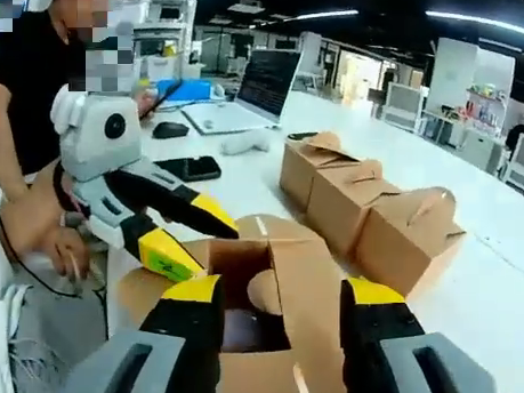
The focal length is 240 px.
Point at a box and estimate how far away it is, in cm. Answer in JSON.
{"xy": [312, 154], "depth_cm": 36.7}
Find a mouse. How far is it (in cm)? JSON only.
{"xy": [167, 130], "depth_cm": 57.7}
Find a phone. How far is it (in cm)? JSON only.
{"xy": [190, 170], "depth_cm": 42.0}
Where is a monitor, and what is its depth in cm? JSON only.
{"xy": [271, 71], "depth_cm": 79.9}
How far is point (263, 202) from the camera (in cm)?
38.4
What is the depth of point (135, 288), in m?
0.127
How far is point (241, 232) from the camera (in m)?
0.194
